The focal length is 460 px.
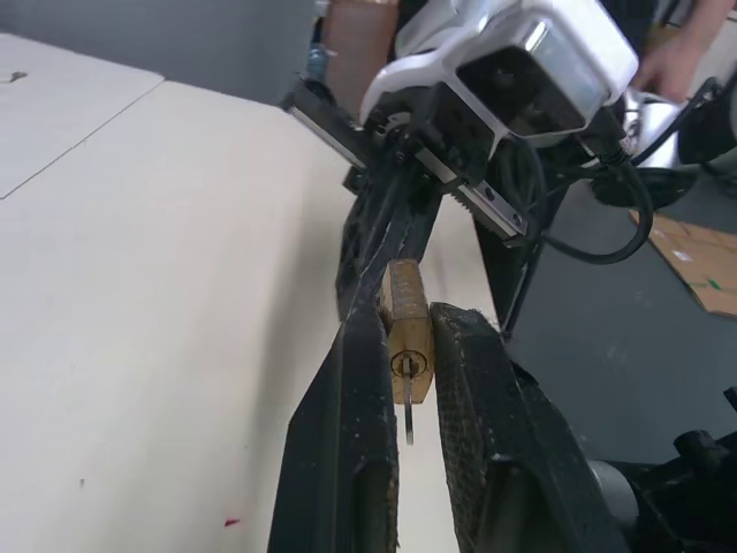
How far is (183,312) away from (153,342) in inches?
1.17

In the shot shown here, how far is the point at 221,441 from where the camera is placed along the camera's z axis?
0.763 ft

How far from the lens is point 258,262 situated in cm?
34.7

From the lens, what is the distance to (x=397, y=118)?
182 millimetres

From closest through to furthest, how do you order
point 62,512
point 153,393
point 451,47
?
point 451,47, point 62,512, point 153,393

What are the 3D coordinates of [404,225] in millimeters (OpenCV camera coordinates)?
(13, -20, 169)

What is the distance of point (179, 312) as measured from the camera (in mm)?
289

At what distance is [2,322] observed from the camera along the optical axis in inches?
9.93

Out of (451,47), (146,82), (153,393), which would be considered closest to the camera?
(451,47)

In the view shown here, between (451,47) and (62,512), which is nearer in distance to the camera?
(451,47)

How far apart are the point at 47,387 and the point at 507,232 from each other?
9.45 inches

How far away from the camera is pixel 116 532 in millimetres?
192

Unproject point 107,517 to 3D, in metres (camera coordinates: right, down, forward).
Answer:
(-0.114, 0.104, 0.195)

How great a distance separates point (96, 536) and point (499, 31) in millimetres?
245

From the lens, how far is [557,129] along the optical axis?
14.5 cm

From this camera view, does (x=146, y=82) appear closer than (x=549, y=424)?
No

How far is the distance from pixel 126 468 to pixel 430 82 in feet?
0.710

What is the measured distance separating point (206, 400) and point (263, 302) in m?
0.085

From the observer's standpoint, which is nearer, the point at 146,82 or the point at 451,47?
the point at 451,47

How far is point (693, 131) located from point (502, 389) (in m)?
0.329

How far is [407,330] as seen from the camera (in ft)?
0.310

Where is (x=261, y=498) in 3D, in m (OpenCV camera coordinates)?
(-0.052, 0.106, 0.218)

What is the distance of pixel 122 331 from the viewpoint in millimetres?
267
